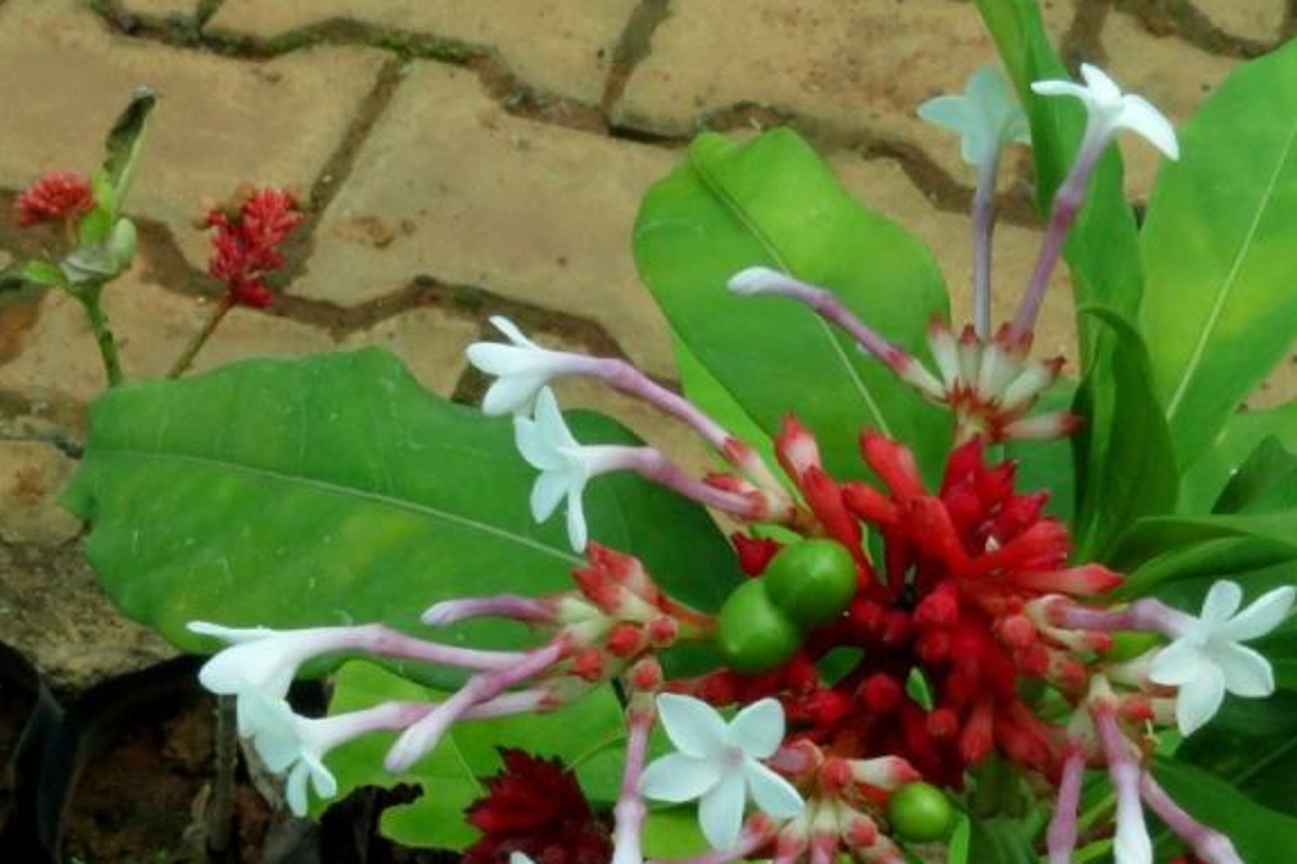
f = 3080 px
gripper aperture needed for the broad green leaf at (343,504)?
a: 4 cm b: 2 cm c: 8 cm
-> a
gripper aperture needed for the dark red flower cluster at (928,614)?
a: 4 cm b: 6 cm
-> a
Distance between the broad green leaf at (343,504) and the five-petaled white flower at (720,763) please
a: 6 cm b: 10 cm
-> b
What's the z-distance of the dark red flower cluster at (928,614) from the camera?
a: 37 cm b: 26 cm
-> a
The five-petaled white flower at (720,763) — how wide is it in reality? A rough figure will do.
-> 2 cm.
